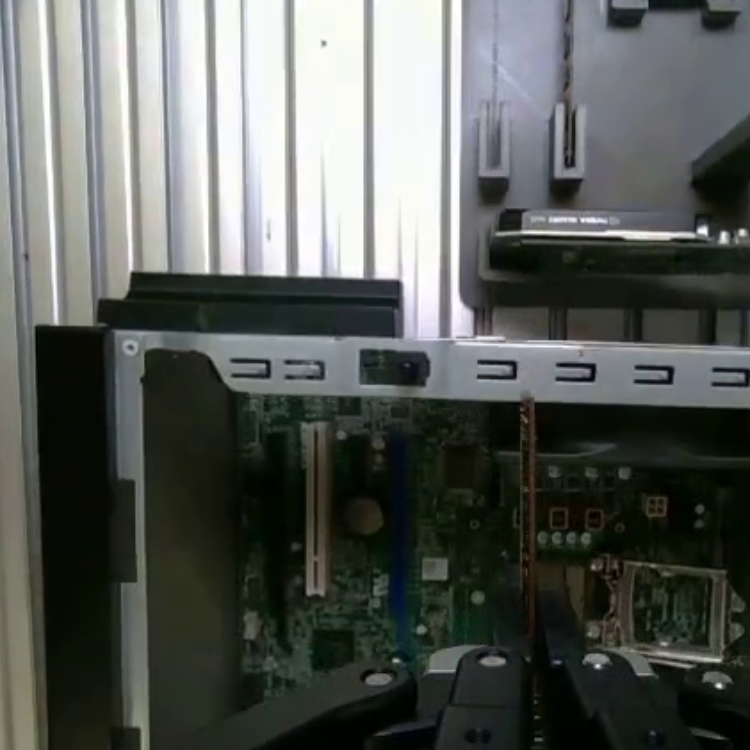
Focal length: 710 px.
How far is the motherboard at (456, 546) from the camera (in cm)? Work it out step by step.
Actual size ≈ 24.6 cm
Opposite edges: (242, 548), (718, 544)
Size in the image = sqrt((718 - 242)^2 + (548 - 544)^2) = 476 px
Distance from the camera = focal length * actual size / size in the image = 710 * 24.6 / 476 = 36.7 cm
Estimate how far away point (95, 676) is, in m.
0.207
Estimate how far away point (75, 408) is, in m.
0.199
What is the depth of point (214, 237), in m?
0.356
